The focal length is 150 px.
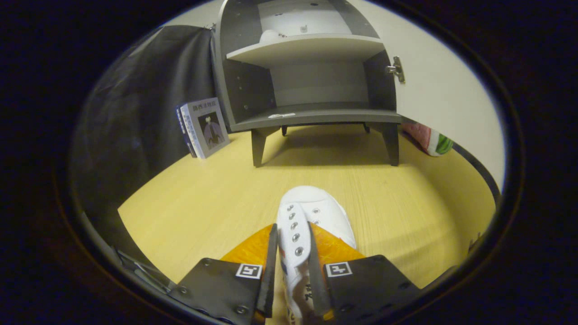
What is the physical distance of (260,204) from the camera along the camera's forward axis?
0.256 m

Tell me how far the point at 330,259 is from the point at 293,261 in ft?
0.108

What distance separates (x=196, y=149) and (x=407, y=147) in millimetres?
753

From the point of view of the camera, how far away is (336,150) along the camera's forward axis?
1.297 ft

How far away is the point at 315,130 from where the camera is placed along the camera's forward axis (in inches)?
23.00

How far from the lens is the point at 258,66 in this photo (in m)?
0.348

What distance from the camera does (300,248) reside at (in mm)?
105

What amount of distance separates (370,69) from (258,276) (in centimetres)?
55.3

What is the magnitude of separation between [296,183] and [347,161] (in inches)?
5.53

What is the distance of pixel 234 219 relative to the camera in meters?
0.230

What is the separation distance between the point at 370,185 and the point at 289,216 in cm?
17.8

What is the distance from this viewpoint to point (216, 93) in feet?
2.452

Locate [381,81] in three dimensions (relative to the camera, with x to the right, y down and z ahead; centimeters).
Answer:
(22.3, -25.6, 26.3)

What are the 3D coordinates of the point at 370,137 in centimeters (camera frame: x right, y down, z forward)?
(25.9, -12.1, 44.7)

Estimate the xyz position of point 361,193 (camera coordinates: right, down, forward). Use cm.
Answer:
(11.9, 5.1, 23.7)

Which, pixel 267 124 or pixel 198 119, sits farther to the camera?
pixel 198 119

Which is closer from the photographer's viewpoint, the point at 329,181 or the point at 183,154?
the point at 329,181

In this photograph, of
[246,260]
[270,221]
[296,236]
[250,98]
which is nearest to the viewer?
[246,260]

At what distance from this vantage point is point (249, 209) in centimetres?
24.8

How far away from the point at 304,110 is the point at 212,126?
407mm

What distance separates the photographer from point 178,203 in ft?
0.914

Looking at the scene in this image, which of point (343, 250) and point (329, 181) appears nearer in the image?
point (343, 250)

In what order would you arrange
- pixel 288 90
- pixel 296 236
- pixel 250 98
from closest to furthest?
pixel 296 236
pixel 250 98
pixel 288 90
